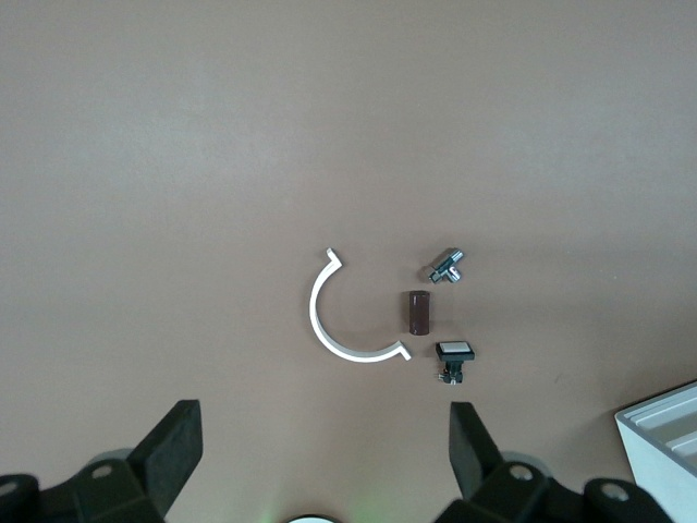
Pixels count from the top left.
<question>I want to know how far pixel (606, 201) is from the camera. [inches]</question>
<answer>Pixel (606, 201) sits about 24.2 inches away.</answer>
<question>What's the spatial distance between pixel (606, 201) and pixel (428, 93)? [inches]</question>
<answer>The distance is about 12.0 inches.</answer>
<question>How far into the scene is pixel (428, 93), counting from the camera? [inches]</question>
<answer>Pixel (428, 93) sits about 22.8 inches away.</answer>
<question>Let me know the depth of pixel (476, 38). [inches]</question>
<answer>I'd say 22.4 inches.</answer>
